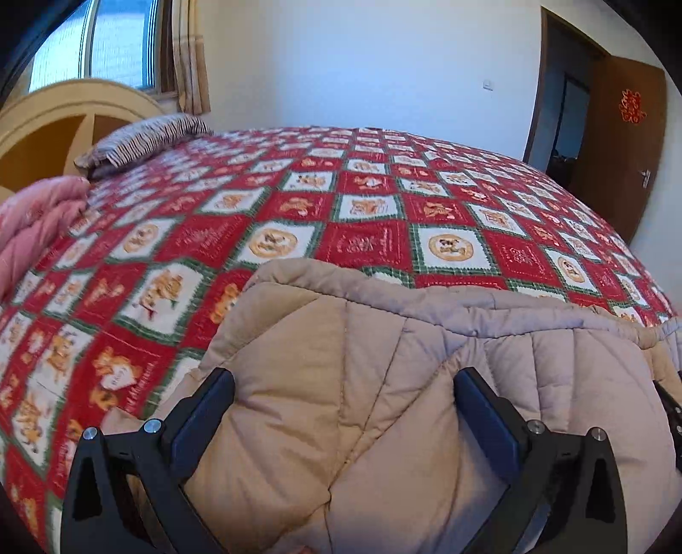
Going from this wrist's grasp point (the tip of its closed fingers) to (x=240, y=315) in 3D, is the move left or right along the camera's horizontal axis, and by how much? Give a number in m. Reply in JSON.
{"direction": "left", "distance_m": 0.056}

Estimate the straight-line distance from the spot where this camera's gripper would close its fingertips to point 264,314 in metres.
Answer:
0.048

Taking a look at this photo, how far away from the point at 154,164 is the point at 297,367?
900 millimetres

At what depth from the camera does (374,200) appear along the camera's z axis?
1.133 feet

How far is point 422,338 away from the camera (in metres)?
0.128

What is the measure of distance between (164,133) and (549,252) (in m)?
1.248

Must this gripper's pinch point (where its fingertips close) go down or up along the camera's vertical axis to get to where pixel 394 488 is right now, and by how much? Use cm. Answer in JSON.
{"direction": "down", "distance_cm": 3.6}

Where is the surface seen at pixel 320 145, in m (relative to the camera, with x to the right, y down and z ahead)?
(-0.057, -0.384, 0.601)

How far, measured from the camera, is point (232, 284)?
0.222 metres

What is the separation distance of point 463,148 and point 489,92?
1.162 m

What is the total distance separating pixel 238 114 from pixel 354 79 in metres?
0.826

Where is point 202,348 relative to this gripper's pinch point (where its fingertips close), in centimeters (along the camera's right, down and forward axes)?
(-10.5, 0.7, 4.2)

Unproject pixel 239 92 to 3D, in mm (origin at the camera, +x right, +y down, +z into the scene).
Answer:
(-699, -1362, 1283)

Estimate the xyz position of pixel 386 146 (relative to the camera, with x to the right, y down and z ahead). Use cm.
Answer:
(12.2, -41.1, 64.4)

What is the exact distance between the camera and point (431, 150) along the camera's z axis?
0.680m

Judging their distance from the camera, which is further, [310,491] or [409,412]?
[409,412]

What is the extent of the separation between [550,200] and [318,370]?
0.691m

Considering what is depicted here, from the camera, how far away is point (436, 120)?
1.444 m

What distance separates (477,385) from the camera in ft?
0.304

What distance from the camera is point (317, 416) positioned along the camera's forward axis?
9.4 centimetres

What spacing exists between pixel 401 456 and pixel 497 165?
87.1cm

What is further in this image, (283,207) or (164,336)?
(283,207)

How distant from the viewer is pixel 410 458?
8.4 centimetres

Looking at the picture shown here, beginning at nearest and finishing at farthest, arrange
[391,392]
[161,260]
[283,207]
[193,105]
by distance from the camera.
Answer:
[391,392] < [161,260] < [283,207] < [193,105]

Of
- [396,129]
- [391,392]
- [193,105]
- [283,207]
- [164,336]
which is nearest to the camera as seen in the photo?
[391,392]

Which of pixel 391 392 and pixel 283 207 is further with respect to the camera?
pixel 283 207

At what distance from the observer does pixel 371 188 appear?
1.248ft
